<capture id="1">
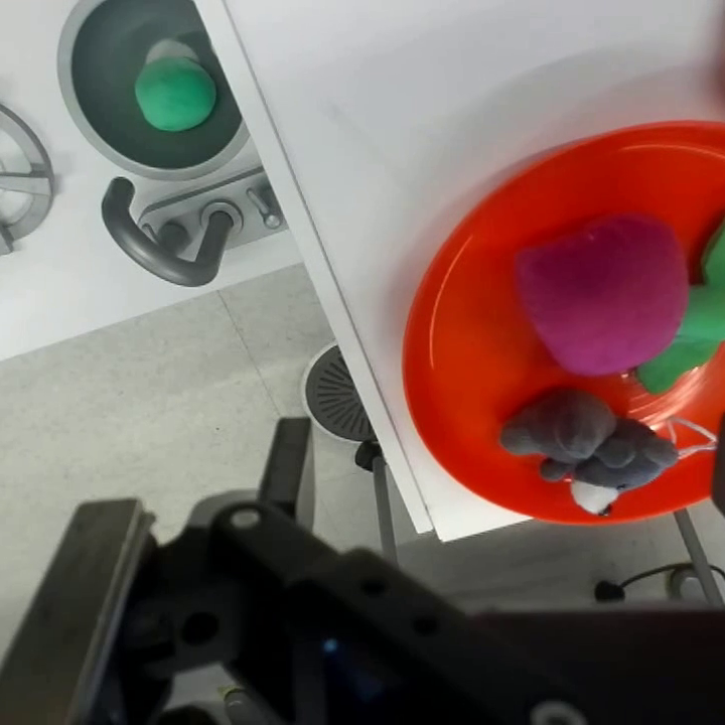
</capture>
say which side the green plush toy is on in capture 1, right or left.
Left.
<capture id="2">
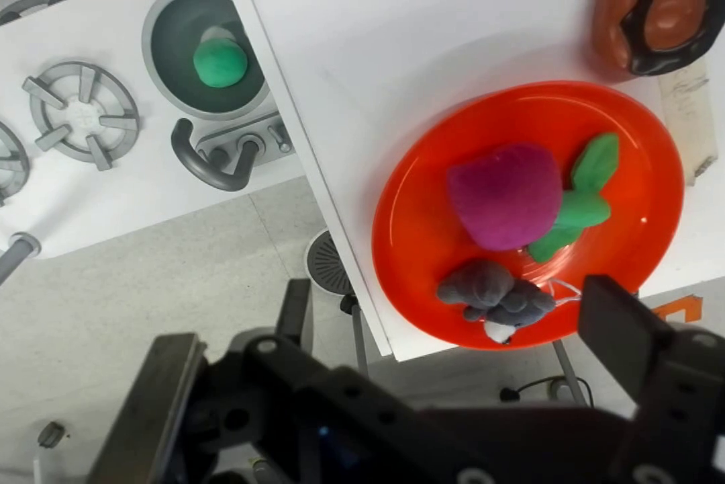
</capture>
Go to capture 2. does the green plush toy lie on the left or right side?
Left.
